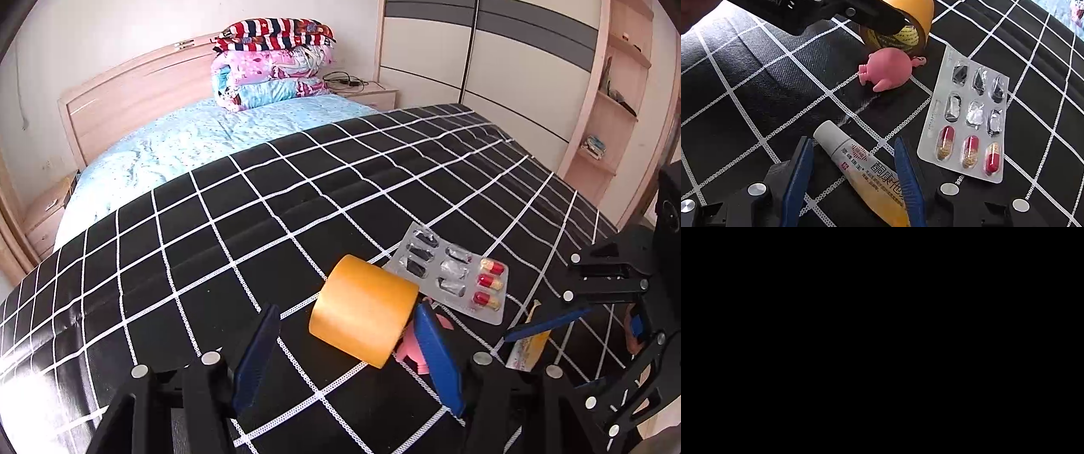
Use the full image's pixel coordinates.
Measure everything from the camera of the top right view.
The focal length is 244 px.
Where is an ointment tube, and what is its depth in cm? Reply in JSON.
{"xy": [870, 176], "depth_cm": 11.8}
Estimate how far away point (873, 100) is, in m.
0.16
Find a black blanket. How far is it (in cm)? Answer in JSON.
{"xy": [1036, 49], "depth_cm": 20.1}
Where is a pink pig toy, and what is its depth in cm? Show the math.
Location: (888, 69)
Endpoints: (873, 52), (905, 82)
Size in pixels = √((905 − 873)² + (82 − 52)²) = 44 px
Actual size ≈ 2.8 cm
Distance from the camera = focal length × actual size ÷ size in pixels = 244 × 2.8 ÷ 44 = 15.5 cm
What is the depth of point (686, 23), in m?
0.11
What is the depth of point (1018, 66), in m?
0.18
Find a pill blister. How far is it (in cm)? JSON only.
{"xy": [967, 120], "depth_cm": 14.7}
